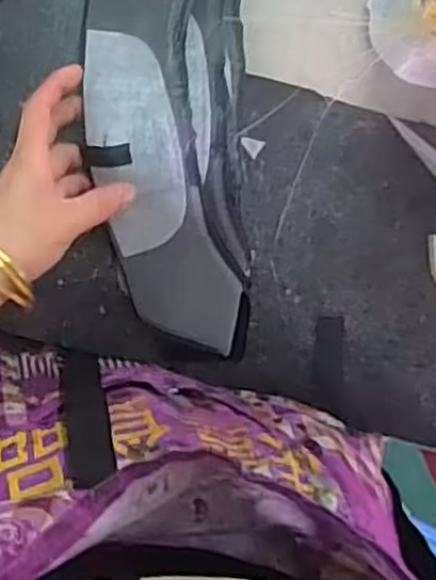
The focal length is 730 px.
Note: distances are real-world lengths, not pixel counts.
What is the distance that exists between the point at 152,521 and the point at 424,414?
0.337m

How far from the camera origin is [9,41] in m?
0.465

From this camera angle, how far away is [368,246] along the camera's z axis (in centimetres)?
54.9

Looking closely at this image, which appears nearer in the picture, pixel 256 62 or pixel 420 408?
pixel 256 62

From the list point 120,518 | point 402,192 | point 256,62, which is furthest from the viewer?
point 402,192

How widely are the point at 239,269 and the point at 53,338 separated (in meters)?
0.139

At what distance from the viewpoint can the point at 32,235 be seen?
15.96 inches

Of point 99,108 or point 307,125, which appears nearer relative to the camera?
point 99,108

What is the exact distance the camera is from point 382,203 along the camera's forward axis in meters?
0.542

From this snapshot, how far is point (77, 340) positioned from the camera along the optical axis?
0.520 meters

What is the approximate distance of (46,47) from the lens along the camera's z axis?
472 millimetres

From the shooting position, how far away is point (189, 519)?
30.7 cm

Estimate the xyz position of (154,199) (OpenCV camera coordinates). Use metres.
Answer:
(-0.041, -0.058, 0.470)

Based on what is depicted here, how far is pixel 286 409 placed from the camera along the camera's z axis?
1.712ft

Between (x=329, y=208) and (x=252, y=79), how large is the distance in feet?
0.363

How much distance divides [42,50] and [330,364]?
30.7 cm

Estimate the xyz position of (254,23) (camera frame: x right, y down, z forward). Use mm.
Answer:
(26, -181, 484)

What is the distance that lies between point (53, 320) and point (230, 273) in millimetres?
128

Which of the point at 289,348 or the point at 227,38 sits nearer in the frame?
the point at 227,38

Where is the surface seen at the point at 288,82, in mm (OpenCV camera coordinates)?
(49, -143, 498)

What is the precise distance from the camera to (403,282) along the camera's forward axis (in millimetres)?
562

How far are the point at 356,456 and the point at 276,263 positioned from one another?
0.137 metres

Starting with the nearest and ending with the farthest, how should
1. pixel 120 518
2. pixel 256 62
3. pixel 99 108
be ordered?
1. pixel 120 518
2. pixel 99 108
3. pixel 256 62
